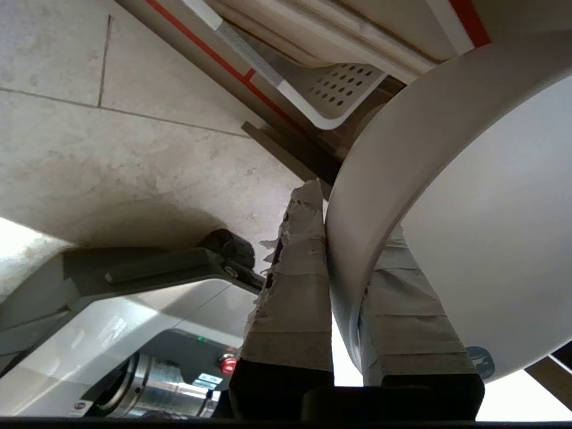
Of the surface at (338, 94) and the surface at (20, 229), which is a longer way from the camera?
surface at (20, 229)
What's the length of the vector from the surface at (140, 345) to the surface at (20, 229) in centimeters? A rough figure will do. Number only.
29
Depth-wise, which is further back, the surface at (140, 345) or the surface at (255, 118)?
surface at (255, 118)
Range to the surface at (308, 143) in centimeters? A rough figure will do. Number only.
58
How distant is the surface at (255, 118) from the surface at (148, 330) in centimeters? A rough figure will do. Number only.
32
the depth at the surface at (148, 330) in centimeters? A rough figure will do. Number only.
48
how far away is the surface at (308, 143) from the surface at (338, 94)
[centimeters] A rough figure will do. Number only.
13
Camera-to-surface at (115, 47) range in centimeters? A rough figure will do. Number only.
54
